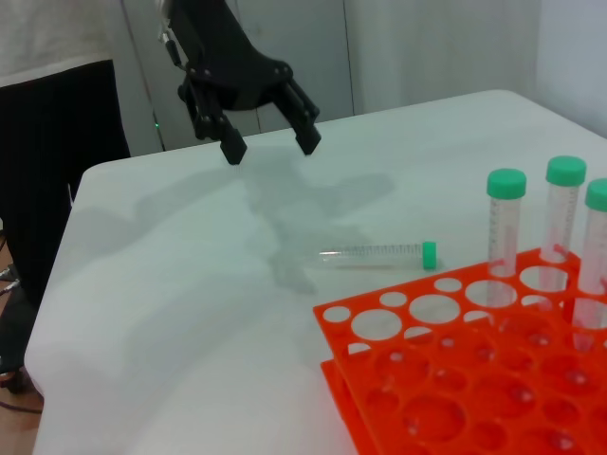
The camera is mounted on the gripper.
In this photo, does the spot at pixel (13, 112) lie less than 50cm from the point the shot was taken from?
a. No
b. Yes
a. No
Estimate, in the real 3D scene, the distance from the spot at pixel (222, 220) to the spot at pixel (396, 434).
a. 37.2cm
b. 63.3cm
a. 37.2cm
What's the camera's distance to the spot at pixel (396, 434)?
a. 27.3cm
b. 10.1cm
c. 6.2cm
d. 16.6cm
a. 27.3cm
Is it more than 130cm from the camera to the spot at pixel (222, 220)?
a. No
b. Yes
a. No
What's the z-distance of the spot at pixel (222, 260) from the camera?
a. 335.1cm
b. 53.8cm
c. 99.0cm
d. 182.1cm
b. 53.8cm
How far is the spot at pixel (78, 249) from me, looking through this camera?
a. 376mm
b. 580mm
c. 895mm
b. 580mm
